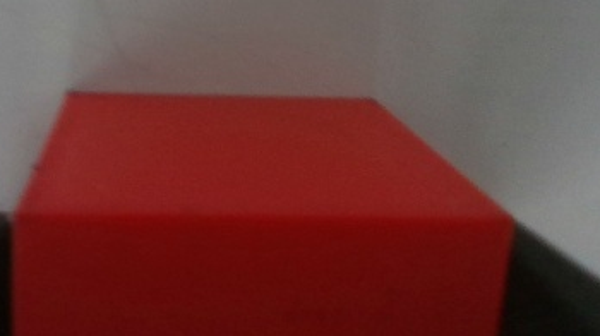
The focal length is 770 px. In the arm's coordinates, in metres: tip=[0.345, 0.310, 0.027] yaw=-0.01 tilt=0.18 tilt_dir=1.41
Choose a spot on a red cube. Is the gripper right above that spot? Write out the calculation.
Red cube: at (259, 244)
Going straight down, the gripper lands at: (237, 280)
Gap right in the image ≈ 0.000 m
Gap up in the image ≈ 0.017 m
Image right, in the arm's axes = (cos(yaw), sin(yaw)) = (cos(-0.01), sin(-0.01)) = (1.000, -0.010)
Image up, in the arm's axes = (-sin(yaw), cos(yaw)) = (0.010, 1.000)
Move = gap right × image right + gap up × image up = 0.000 × (1.000, -0.010) + 0.017 × (0.010, 1.000) = (0.000, 0.017) m
Goal = tip + move = (0.345, 0.310) + (0.000, 0.017) = (0.345, 0.327) m
Distance to move = √(0.000² + 0.017²) = 0.017 m
Lined up (within 0.02 m)? 0.017 < 0.02, so yes
